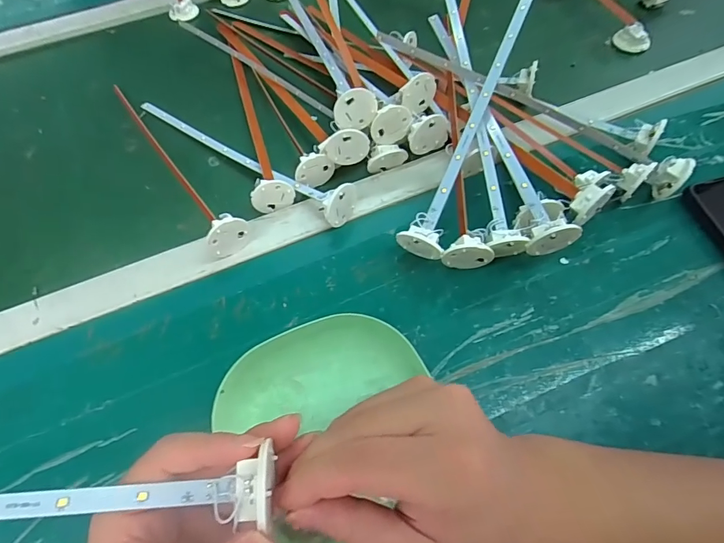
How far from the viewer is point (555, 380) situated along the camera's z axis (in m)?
0.31

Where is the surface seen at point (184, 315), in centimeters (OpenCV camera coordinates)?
(-14.4, 3.5, 33.2)

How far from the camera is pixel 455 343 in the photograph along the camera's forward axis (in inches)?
12.72

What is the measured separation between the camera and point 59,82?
1.599 feet

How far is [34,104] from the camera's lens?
18.59 inches

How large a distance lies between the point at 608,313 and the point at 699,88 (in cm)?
31.2

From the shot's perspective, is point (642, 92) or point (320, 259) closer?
point (320, 259)

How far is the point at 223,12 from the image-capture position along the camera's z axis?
548 mm

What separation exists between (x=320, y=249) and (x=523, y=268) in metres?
0.17

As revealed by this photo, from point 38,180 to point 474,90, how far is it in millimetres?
439

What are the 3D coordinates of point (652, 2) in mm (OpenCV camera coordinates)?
(369, -343, 548)

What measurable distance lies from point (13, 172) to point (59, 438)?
0.29 metres

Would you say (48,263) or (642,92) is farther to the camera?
(642,92)

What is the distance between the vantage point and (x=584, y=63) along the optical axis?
1.636 feet

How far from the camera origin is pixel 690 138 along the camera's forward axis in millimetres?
427

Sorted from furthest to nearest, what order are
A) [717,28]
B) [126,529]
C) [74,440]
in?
[717,28]
[74,440]
[126,529]

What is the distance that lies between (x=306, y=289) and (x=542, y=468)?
0.668ft

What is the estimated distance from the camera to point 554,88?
1.535 ft

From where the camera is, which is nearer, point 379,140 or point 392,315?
point 392,315

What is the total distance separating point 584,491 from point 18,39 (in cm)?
76.9

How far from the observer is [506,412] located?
301 mm

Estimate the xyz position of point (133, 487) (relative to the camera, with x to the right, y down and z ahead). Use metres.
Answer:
(-0.099, 0.093, 0.178)

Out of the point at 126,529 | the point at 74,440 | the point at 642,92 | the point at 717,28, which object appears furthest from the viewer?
the point at 717,28
